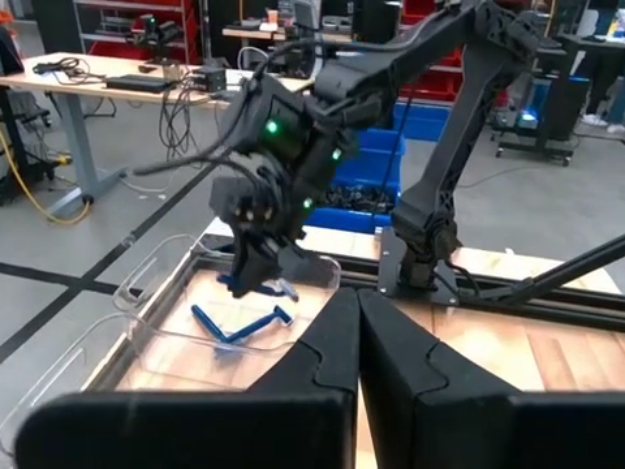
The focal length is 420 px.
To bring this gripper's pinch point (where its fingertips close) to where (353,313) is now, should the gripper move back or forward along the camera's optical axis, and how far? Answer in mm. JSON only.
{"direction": "back", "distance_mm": 21}

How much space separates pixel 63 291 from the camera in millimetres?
1890

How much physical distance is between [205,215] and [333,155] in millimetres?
2207

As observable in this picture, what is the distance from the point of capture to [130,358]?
53.5 centimetres

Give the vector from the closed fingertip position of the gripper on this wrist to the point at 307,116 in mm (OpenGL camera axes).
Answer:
(-16, 133, -296)

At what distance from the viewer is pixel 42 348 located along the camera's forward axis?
1.608m

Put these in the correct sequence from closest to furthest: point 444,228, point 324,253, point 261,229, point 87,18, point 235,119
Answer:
point 235,119
point 261,229
point 444,228
point 324,253
point 87,18

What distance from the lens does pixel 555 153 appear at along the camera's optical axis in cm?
353.0

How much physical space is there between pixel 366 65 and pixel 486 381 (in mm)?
416

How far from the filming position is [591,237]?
8.180ft

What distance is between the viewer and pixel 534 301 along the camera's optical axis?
2.156ft

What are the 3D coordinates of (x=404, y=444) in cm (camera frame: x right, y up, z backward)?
(1.4, -3.3, -6.5)

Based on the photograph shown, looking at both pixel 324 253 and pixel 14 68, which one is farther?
pixel 14 68

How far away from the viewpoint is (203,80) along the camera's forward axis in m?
1.971

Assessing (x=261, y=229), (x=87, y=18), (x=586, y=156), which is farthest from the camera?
(x=87, y=18)

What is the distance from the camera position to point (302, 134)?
406mm

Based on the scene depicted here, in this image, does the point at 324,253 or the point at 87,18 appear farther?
the point at 87,18

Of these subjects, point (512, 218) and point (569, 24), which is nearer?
point (512, 218)

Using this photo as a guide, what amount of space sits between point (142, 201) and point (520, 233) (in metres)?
2.320

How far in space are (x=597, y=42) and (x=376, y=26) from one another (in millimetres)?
1739

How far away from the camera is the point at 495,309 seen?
0.651 m

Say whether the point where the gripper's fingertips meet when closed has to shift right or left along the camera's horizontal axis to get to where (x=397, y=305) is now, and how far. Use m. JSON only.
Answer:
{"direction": "right", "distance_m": 0.122}

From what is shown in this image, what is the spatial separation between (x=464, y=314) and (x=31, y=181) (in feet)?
9.515

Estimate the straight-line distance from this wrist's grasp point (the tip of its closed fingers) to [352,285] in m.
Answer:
0.574

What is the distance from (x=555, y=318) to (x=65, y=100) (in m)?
2.612

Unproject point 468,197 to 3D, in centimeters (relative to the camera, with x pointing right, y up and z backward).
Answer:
(107.1, 25.5, -288.2)

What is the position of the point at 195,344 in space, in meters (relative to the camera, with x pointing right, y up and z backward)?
(-0.157, -0.149, -0.569)
